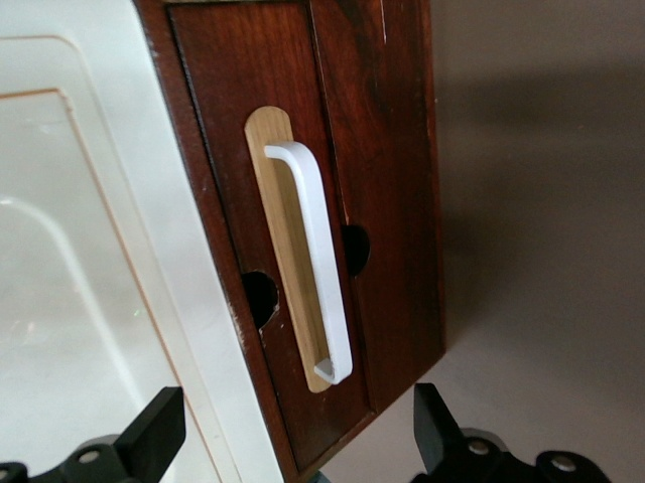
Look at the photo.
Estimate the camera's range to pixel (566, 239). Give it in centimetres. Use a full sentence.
From where the picture was taken, pixel (566, 239) is about 27.2 centimetres away.
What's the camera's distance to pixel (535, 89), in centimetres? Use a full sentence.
Pixel (535, 89) lies at roughly 24.9 centimetres from the camera.
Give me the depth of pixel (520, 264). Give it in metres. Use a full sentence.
Pixel (520, 264) sits 0.308 metres from the camera.
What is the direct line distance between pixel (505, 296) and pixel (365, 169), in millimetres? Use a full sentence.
The estimated distance from pixel (365, 169) to pixel (505, 296) is 168 millimetres.
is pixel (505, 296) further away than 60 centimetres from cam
no
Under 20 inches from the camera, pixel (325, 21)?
yes
